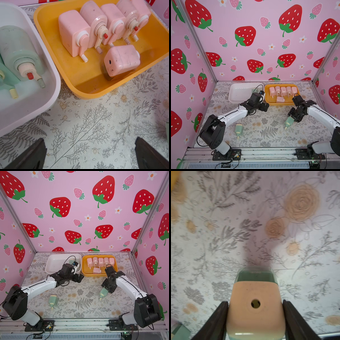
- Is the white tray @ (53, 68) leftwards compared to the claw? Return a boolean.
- True
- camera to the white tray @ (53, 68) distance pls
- 6.9 in.
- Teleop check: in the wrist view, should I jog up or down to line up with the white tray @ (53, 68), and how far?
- 1.5 in up.
